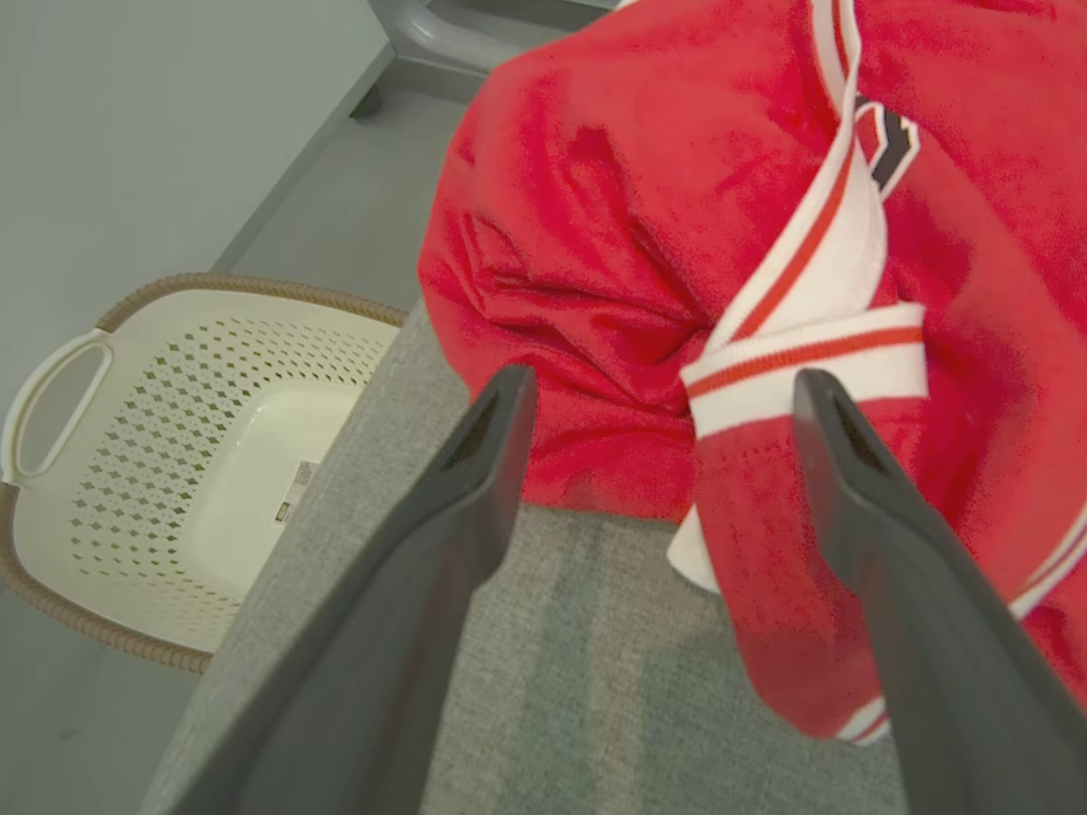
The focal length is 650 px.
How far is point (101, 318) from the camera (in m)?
0.471
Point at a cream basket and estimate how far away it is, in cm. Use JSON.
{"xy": [140, 519], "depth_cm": 48.9}
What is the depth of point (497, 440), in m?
0.088
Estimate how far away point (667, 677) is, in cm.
14.7
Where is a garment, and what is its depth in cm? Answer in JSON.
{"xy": [718, 224], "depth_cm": 15.2}
